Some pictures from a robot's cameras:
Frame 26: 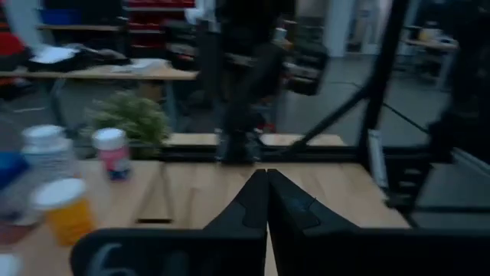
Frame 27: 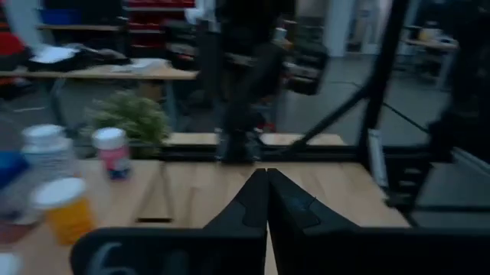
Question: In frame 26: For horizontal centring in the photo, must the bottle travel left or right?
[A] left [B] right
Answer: [B]

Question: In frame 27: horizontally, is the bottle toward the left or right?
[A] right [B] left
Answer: [B]

